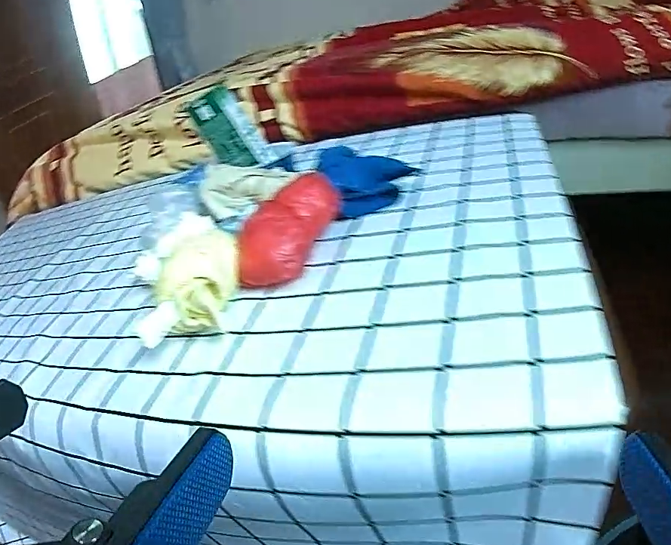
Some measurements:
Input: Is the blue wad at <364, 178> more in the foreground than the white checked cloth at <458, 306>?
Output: no
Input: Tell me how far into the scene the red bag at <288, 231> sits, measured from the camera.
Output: ~335 millimetres
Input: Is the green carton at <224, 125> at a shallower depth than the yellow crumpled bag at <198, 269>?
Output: no
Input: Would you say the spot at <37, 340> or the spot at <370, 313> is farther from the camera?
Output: the spot at <37, 340>
